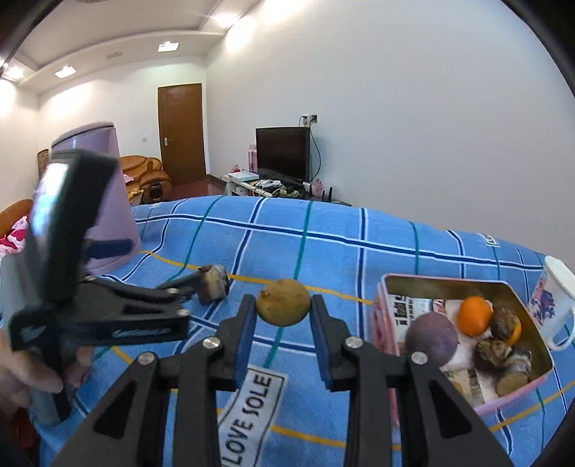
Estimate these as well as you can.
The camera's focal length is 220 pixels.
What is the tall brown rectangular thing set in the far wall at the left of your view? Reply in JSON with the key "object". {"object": "door"}
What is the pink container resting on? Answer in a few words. the blue patterned tablecloth
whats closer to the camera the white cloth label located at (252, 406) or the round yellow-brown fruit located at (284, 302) the round yellow-brown fruit
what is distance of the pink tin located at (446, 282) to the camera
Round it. 19 cm
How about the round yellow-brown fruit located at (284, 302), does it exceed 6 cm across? no
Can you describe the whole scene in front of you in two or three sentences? Your black gripper fingers reach over a table covered with a blue patterned cloth, with a round yellow-brown item at their tips. A pink container of round items sits on the right, and a blurry black device is close by on the left. Behind the table is a room with pale walls, a wooden door and a dark screen.
